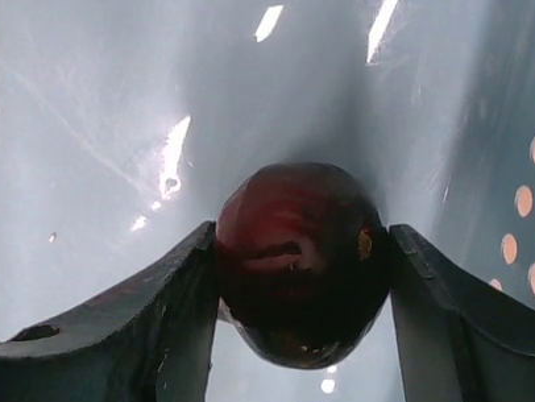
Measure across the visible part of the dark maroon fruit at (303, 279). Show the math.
Physical span ≈ 5.2 cm
Edges: (294, 164), (310, 368)
Span in the image = sqrt((310 - 294)^2 + (368 - 164)^2) = 205 px
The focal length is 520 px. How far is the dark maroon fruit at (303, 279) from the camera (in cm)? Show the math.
Depth = focal length * physical span / span in the image = 520 * 5.2 / 205 = 13.2 cm
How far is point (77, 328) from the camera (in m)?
0.074
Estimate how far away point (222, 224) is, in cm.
13.0
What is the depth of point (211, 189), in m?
0.153
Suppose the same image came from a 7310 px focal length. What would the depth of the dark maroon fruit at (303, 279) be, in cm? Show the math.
Depth = focal length * physical span / span in the image = 7310 * 5.2 / 205 = 185.4 cm
